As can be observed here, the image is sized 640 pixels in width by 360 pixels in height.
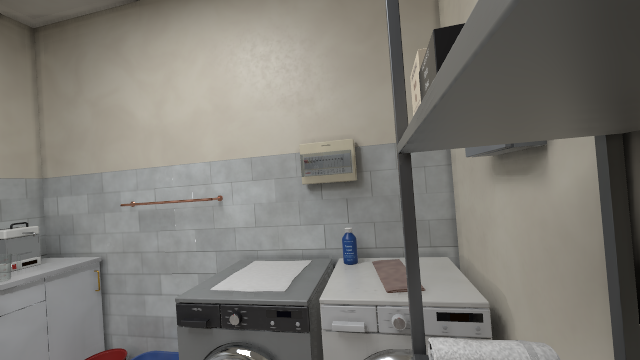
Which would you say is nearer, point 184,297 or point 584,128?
point 584,128

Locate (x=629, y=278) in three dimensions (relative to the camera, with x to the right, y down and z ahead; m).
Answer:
(0.507, 0.161, 0.435)

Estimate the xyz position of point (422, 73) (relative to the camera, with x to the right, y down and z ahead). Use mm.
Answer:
(127, -132, 329)

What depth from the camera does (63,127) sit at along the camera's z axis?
205.2 centimetres

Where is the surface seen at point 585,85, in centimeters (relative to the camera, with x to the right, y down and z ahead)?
(15.7, -5.6, 15.8)

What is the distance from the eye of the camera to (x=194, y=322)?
1099 millimetres

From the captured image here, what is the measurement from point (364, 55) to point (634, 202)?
1392 mm

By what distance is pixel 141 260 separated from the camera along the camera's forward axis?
1.897 metres

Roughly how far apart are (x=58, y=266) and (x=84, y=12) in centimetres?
183.4

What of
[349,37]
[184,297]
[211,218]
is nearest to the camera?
[184,297]

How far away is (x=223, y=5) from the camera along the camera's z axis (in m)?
1.759

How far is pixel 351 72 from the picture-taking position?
158.0 cm

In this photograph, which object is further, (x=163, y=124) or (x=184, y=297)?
(x=163, y=124)

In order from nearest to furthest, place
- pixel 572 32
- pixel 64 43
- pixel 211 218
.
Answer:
pixel 572 32 < pixel 211 218 < pixel 64 43

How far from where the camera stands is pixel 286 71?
1666 mm

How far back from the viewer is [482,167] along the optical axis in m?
1.038

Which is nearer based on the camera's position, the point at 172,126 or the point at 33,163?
the point at 172,126

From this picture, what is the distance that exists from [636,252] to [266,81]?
1698mm

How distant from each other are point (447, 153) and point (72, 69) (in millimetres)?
2747

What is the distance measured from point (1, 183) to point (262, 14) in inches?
85.28

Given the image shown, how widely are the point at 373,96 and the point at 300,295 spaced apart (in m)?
1.136

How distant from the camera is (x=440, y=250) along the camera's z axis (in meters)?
1.474

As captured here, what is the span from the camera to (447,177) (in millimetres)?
1466
